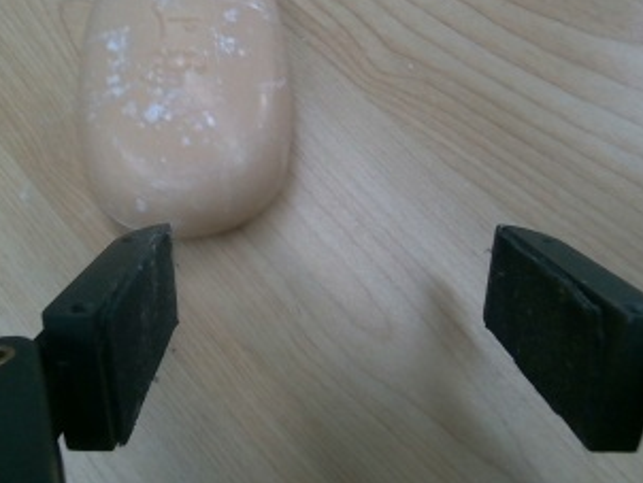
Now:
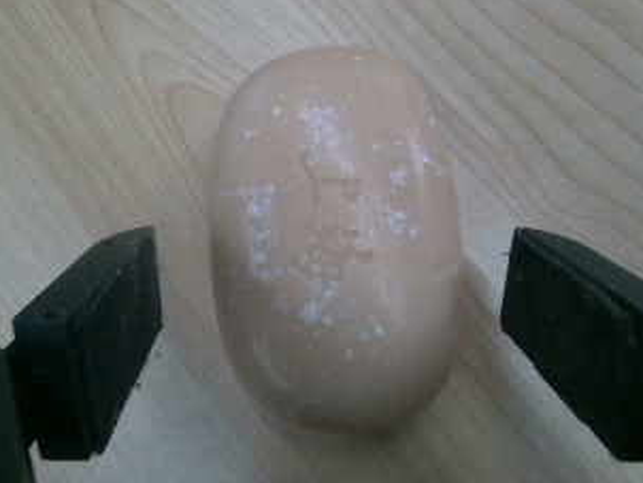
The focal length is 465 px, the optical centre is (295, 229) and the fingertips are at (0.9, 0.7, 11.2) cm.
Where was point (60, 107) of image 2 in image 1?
out of view
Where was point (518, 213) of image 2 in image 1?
[351, 78]
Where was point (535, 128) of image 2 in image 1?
[363, 17]
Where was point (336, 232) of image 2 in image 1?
[177, 54]
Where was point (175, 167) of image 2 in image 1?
[62, 59]
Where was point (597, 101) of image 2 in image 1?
out of view
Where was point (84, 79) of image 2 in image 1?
out of view
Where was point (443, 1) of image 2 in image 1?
out of view
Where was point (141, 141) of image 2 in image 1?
[33, 42]
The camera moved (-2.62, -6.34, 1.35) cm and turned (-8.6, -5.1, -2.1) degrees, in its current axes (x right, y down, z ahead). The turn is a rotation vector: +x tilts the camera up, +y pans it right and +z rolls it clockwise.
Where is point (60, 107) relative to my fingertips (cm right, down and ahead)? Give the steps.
Match in image 1: out of view, so can't triangulate
Depth ≈ 14.4 cm
Right of the camera = (x - centre x) · depth / focal length = (60 - 295) · 14.4 / 465 = -7.3 cm
Down from the camera = (y - centre y) · depth / focal length = (107 - 229) · 14.4 / 465 = -3.8 cm
From the fingertips = (right, down, depth) - fingertips = (-7.3, -3.8, 14.4) - (0.9, 0.7, 11.2) = (-8.2, -4.5, 3.2) cm
Is that point where the fingertips would close? no
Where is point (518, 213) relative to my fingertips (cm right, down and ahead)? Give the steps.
Match in image 1: (351, 78)
Lens distortion: small
Without the rotation = (351, 78) rotated by (8.6, 5.1, 2.1) degrees = (406, -4)
Parallax in y = -4 - 213 = -217 px
Pixels from centre = -4 - 229 = -233 px
Depth = (focal length · move down - pixels from centre · move ahead) / parallax = (465 · (-6.34) - (-233) · 1.35) / (-217) = (-2948.1 - (-314.55)) / (-217) = -2633.55 / (-217) = 12.1 cm
Right of the camera = (x - centre x) · depth / focal length = (518 - 295) · 12.1 / 465 = 5.8 cm
Down from the camera = (y - centre y) · depth / focal length = (213 - 229) · 12.1 / 465 = -0.4 cm
From the fingertips = (right, down, depth) - fingertips = (5.8, -0.4, 12.1) - (0.9, 0.7, 11.2) = (4.9, -1.1, 0.9) cm
Is that point where the fingertips would close? no
